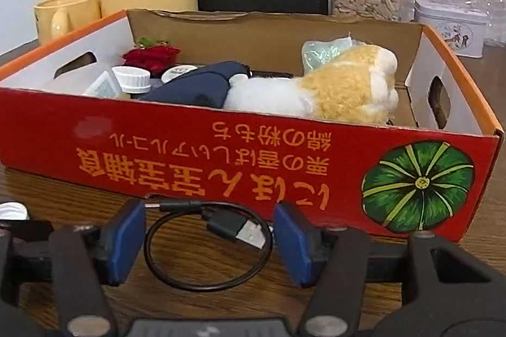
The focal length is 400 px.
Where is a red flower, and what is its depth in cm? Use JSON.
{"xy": [155, 58], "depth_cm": 40.8}
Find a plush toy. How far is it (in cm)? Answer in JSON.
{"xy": [354, 87], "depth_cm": 22.4}
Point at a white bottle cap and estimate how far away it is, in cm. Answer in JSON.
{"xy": [134, 80], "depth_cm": 36.9}
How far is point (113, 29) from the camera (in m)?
0.421
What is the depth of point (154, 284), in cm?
18.8
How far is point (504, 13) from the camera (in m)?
0.502
